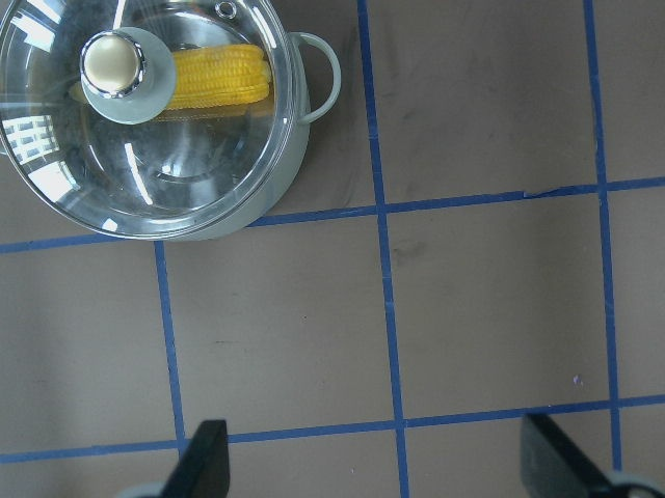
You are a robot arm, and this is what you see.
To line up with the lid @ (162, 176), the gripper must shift left.
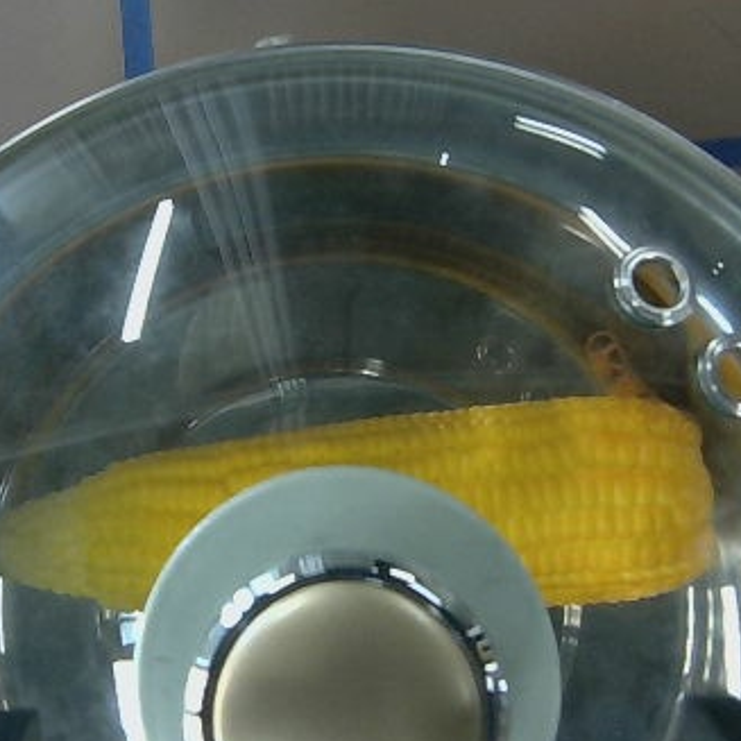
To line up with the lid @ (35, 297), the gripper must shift left.
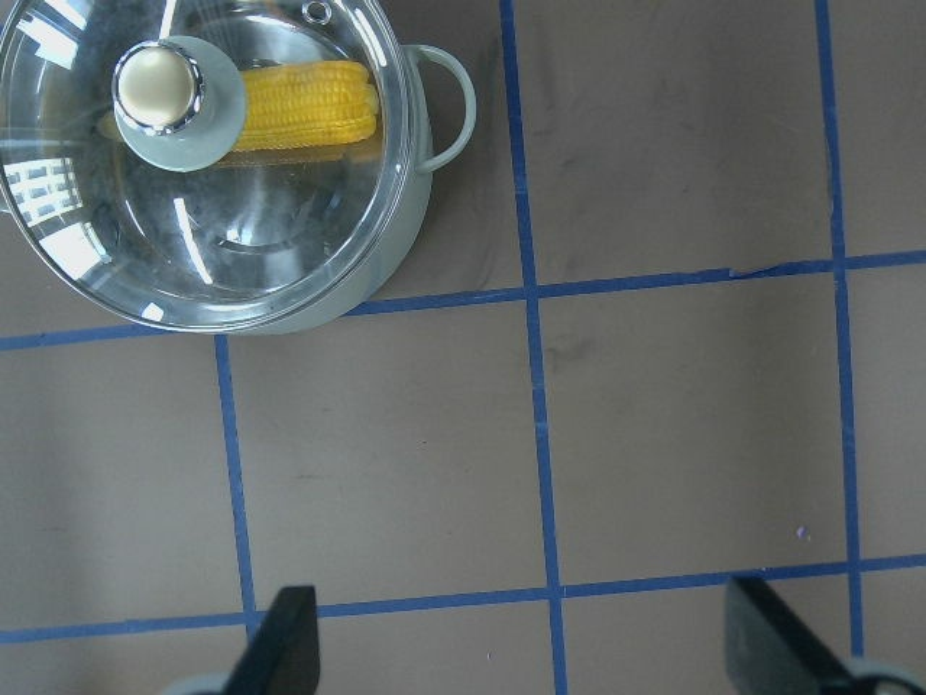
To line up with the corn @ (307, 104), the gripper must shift left.
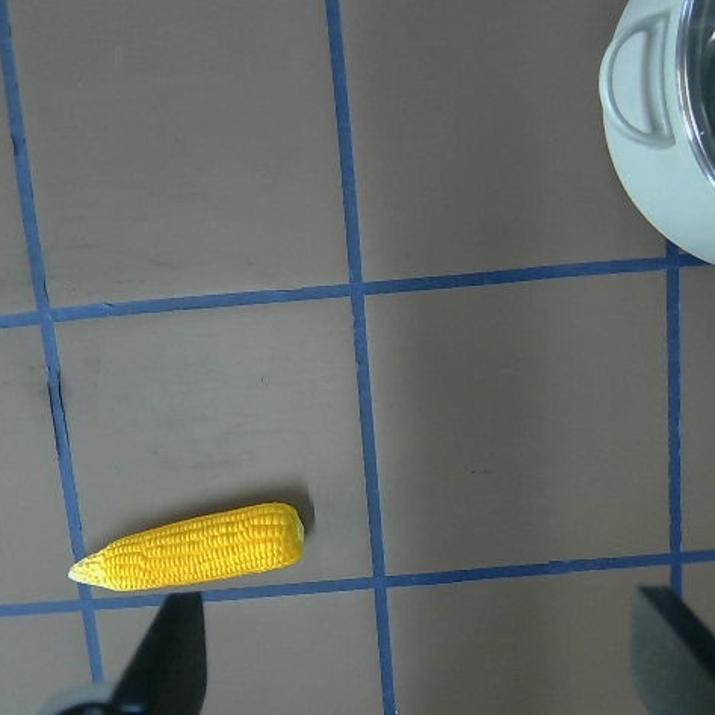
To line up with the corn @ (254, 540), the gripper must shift left.
